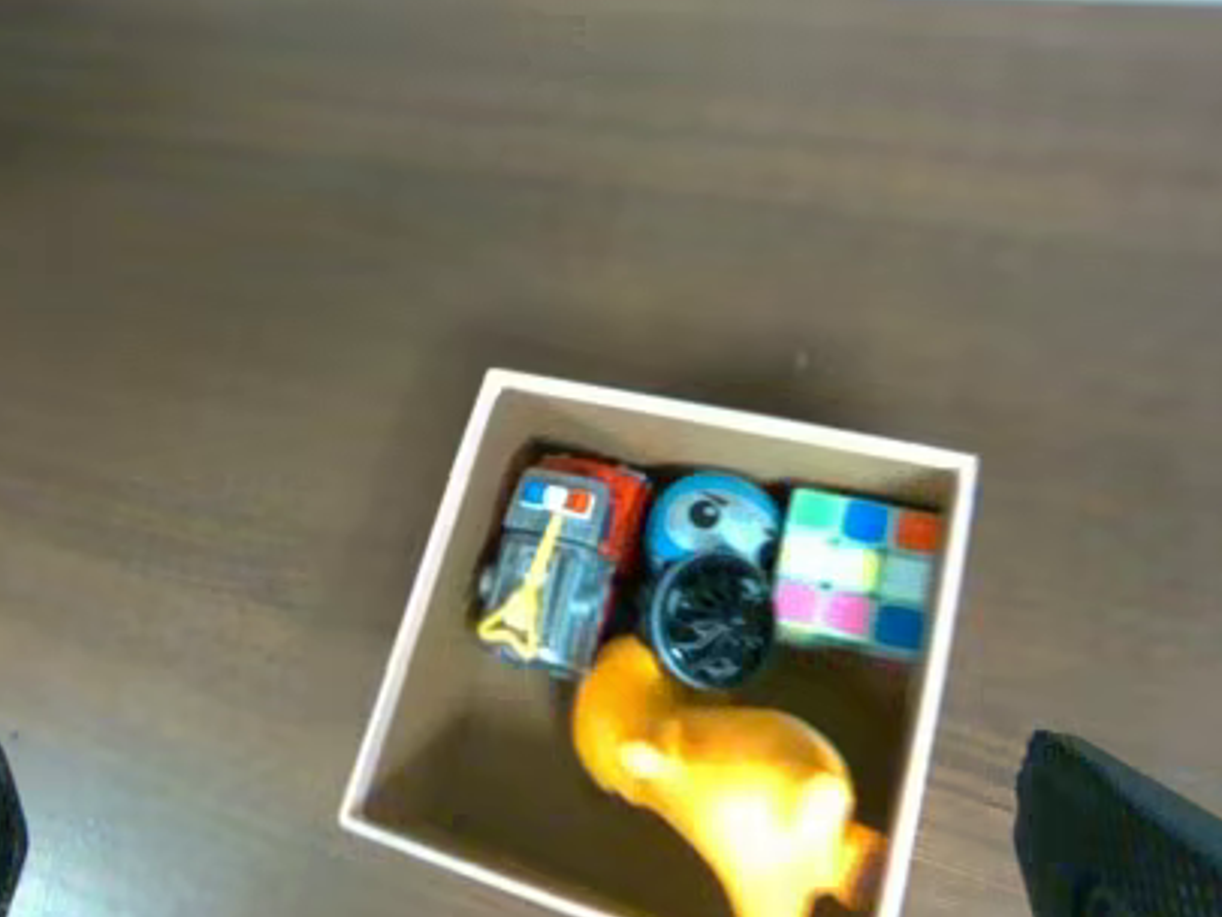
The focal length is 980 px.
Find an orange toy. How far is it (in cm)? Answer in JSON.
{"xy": [725, 767], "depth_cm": 32.7}
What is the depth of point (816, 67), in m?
0.54
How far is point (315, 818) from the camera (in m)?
0.46
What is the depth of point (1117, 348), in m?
0.44
